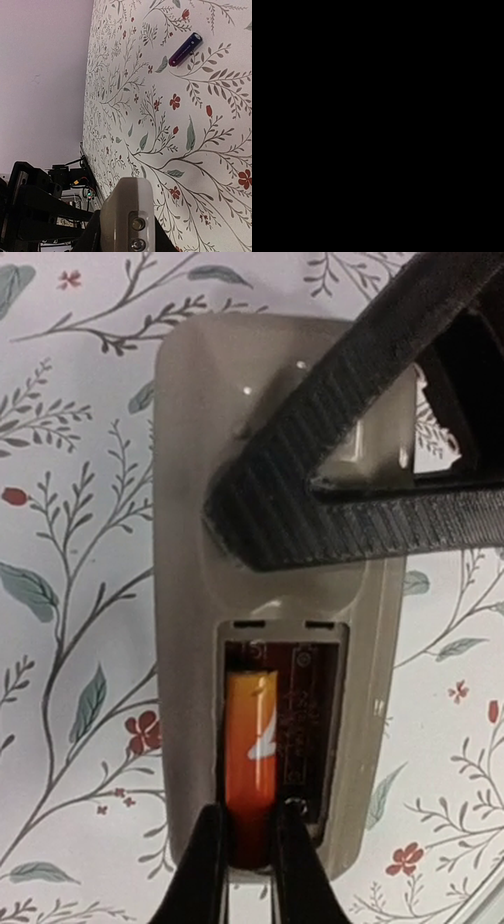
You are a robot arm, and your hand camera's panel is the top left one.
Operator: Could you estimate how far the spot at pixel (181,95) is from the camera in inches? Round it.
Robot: It's 7 inches away.
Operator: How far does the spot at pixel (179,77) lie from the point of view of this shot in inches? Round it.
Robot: Depth: 7 inches.
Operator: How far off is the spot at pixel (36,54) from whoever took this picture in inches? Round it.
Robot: About 25 inches.
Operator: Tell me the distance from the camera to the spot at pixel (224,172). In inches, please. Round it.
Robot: Maybe 5 inches.
